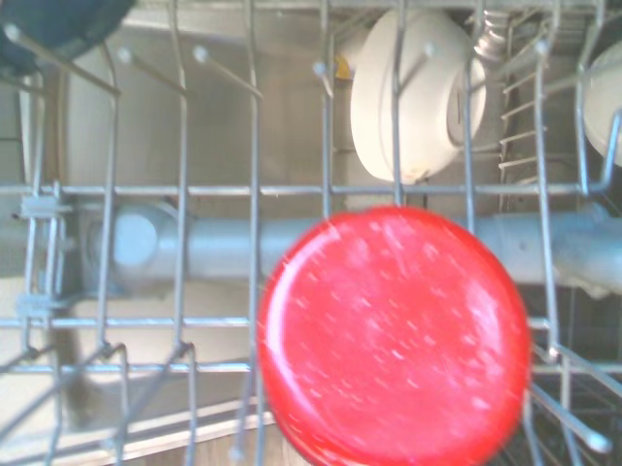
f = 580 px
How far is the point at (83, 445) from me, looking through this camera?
0.474 m

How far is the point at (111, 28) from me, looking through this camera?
0.235 m

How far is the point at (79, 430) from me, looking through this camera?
0.477 m

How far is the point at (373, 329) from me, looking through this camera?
0.164 m

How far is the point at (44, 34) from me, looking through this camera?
0.221 m

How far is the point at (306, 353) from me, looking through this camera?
0.161 m

